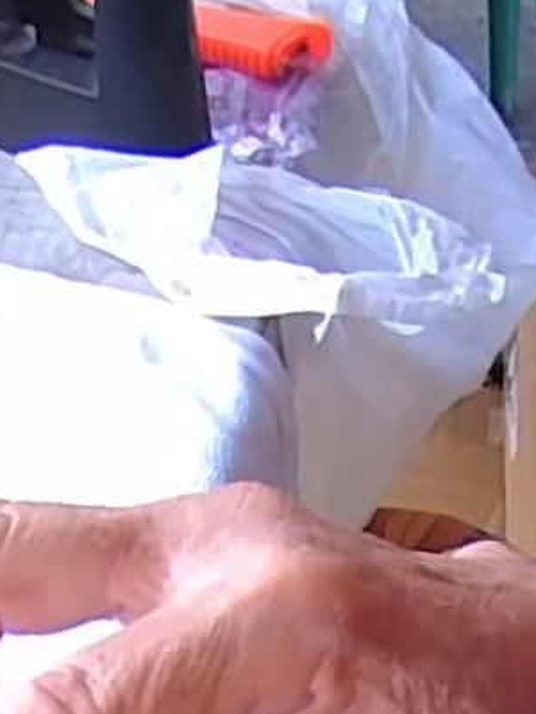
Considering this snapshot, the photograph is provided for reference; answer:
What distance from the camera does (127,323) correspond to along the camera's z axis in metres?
0.442

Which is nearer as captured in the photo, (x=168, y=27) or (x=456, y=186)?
(x=168, y=27)

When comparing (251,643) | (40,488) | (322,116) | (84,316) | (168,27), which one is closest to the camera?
(251,643)

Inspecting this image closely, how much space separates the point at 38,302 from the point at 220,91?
0.165 m

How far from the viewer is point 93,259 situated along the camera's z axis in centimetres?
48.0

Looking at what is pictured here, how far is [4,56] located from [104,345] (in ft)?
0.485

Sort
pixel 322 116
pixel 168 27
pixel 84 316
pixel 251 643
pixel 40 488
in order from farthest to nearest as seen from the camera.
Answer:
pixel 322 116
pixel 168 27
pixel 84 316
pixel 40 488
pixel 251 643

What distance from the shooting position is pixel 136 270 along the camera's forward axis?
1.538ft

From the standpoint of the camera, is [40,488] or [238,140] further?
[238,140]

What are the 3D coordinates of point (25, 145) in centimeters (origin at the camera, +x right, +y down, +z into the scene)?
(-10.3, -8.9, 52.8)

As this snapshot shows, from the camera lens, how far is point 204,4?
0.601 meters

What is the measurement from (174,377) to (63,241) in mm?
98

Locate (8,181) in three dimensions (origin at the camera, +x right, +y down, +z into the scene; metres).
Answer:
(-0.110, -0.074, 0.526)

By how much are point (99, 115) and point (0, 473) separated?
170 mm

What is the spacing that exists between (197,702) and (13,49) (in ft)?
1.275

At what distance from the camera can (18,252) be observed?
49.9 centimetres

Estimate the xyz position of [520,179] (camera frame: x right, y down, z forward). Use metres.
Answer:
(0.122, -0.085, 0.590)

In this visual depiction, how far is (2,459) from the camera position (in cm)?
40.1

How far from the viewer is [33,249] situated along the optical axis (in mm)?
497

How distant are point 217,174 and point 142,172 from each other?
0.030 m

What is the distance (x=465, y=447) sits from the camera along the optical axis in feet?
3.411

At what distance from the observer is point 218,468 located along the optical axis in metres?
0.402

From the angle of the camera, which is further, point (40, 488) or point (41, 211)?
point (41, 211)
